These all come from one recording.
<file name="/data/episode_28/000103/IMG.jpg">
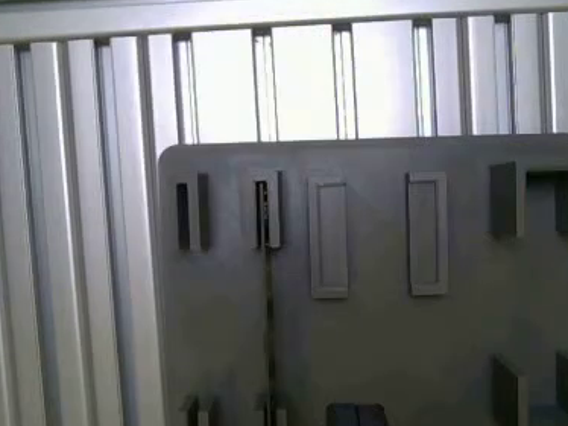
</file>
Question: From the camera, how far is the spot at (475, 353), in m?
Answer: 0.287 metres

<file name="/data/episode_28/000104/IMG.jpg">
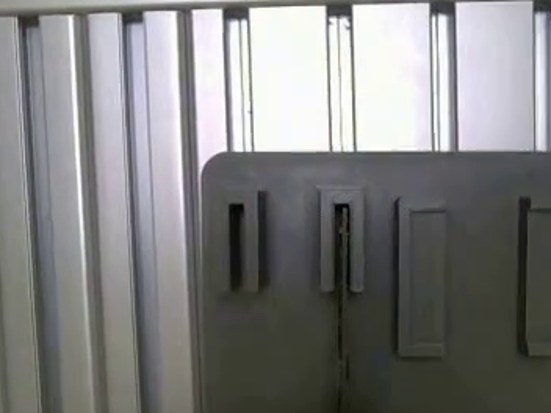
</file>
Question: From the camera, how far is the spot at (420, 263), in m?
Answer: 0.221 metres

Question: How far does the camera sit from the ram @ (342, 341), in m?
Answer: 0.229 metres

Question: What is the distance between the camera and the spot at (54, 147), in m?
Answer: 0.247 metres

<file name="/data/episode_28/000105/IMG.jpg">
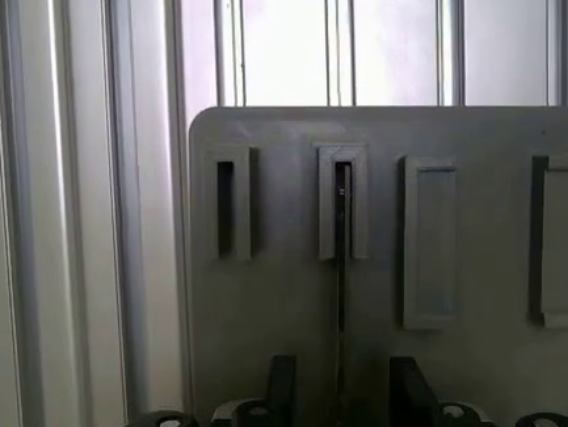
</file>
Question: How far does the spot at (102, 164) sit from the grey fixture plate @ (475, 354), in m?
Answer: 0.150 metres

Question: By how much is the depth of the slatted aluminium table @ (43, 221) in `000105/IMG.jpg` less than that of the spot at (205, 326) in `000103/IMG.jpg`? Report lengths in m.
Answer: 0.103 metres

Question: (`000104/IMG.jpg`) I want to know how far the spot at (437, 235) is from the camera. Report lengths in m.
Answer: 0.220 metres

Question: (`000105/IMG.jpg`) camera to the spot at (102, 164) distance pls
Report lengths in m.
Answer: 0.190 metres

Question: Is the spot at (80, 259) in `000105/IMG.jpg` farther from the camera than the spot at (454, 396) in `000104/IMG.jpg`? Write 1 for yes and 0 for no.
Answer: 0

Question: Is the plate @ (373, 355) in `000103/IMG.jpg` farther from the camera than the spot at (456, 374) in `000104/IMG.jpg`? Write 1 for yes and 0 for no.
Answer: 1

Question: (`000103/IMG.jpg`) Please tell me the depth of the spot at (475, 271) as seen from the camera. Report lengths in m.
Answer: 0.287 metres

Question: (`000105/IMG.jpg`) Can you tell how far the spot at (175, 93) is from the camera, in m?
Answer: 0.187 metres

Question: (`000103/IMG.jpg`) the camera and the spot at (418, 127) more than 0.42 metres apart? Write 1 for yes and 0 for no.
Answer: 0

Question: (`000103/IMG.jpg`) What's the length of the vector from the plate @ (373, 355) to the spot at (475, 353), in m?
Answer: 0.050 metres

